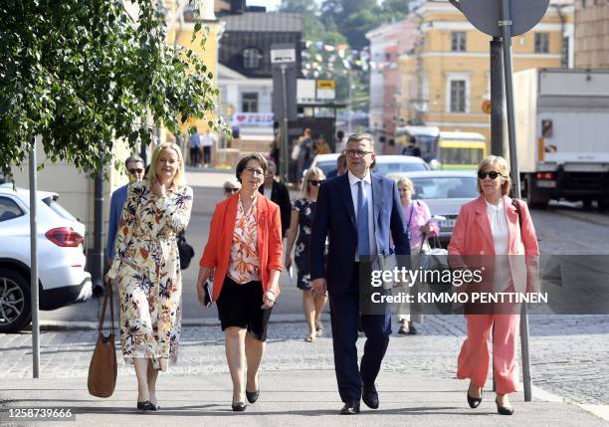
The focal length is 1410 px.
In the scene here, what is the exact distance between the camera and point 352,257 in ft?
28.3

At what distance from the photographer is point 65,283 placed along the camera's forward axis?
554 inches

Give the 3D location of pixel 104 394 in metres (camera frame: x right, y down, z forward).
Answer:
(-1.22, 1.11, 8.66)

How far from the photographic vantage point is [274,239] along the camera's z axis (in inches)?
355

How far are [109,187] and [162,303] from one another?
34.0ft

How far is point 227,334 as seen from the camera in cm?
899

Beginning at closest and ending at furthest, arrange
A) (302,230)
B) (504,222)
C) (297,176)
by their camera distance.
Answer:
(504,222) → (302,230) → (297,176)

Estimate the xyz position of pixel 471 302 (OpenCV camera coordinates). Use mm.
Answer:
(1029, 547, 8719)

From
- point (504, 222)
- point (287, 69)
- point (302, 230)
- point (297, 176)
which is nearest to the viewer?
point (504, 222)

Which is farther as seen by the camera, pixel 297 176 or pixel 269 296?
pixel 297 176

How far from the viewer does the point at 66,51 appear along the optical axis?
8.77m

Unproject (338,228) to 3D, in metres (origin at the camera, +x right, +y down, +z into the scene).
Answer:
(0.21, 0.09, 8.70)

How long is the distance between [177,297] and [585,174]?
26673 millimetres

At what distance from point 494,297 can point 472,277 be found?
0.19m

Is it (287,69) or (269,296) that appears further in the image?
(287,69)

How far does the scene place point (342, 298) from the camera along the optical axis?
8.69 metres

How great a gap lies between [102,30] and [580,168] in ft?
87.9

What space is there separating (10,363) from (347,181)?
15.3 feet

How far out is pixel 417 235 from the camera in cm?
1341

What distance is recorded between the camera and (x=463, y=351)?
8.77m

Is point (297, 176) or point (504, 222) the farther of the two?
point (297, 176)

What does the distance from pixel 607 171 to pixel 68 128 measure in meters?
26.9

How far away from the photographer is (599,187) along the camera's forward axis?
34.7 m
